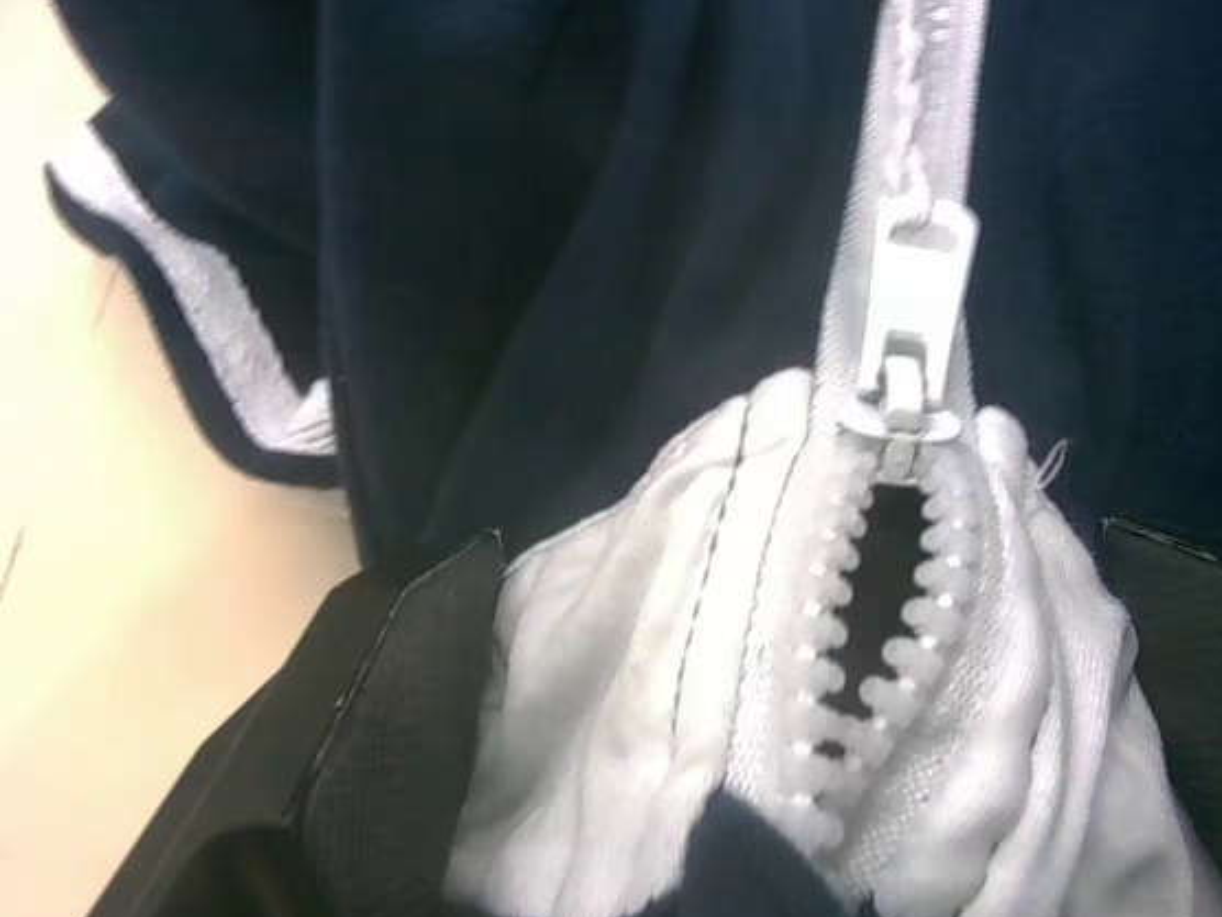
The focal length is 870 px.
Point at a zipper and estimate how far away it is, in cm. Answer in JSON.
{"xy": [891, 412], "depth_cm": 7.9}
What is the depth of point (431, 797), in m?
0.08
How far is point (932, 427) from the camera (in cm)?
8.0
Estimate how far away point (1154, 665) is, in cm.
8.6
